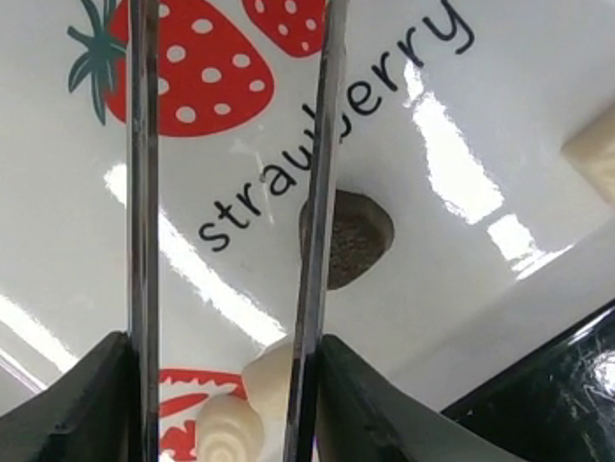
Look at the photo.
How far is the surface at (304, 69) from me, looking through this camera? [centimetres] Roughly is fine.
It's 21 cm away.
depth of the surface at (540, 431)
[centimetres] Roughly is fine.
Somewhere near 27 cm.
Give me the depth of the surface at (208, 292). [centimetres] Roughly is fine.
The surface at (208, 292) sits about 24 cm away.
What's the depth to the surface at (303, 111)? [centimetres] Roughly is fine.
Close to 22 cm.
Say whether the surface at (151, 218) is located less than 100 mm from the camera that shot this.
No
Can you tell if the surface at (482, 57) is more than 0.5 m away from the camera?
No
